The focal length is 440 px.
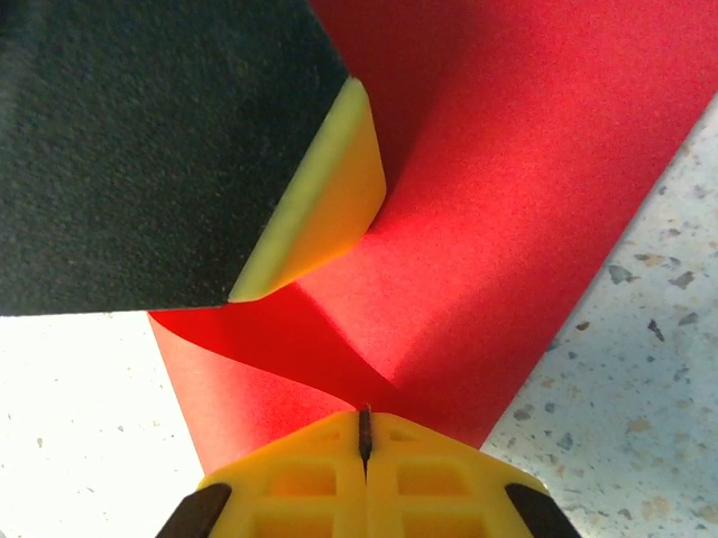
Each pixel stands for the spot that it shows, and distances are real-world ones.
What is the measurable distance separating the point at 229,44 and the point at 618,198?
6.9 cm

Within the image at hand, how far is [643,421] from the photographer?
3.28 inches

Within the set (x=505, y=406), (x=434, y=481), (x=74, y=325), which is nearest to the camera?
(x=434, y=481)

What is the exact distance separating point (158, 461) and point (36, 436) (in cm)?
6.5

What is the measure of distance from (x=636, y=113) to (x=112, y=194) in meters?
0.082

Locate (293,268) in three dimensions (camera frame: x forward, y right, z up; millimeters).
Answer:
(69, -11, 1)

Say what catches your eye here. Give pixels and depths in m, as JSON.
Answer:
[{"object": "paper", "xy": [505, 202], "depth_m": 0.085}]

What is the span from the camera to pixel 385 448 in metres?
0.073

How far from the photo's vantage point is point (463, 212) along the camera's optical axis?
88 mm

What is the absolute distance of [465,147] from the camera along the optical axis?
86 millimetres

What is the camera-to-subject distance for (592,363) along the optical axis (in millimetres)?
85

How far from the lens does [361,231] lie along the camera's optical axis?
0.302 feet

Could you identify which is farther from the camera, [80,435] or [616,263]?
[80,435]

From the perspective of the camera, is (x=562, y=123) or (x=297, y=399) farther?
(x=297, y=399)

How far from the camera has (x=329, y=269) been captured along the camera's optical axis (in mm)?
102

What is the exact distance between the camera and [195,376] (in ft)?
0.392

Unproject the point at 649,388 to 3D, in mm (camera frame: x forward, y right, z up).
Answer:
(82, 54, -22)

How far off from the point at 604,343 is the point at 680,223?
0.083 ft
